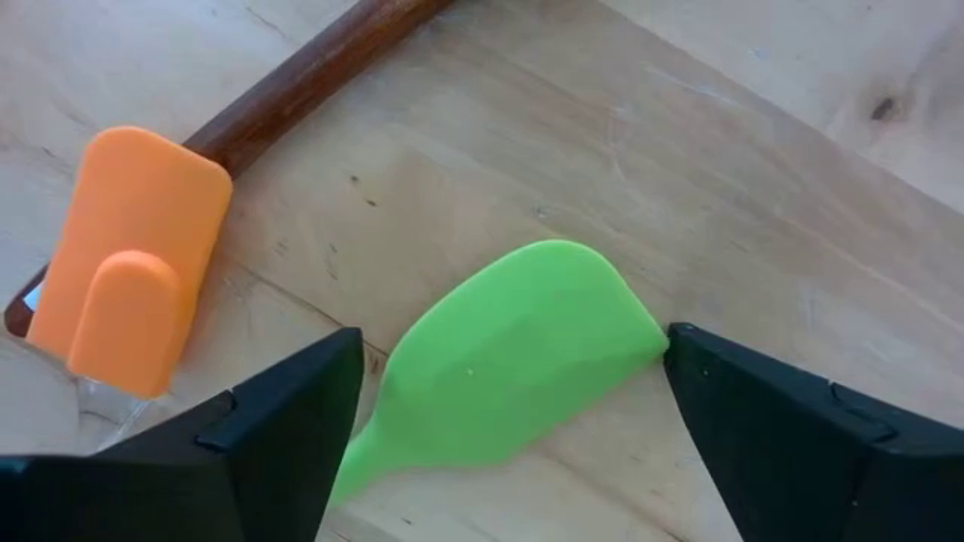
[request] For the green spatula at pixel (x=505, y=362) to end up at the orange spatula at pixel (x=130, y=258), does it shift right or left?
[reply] left
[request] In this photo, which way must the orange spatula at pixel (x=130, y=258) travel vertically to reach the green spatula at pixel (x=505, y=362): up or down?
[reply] down
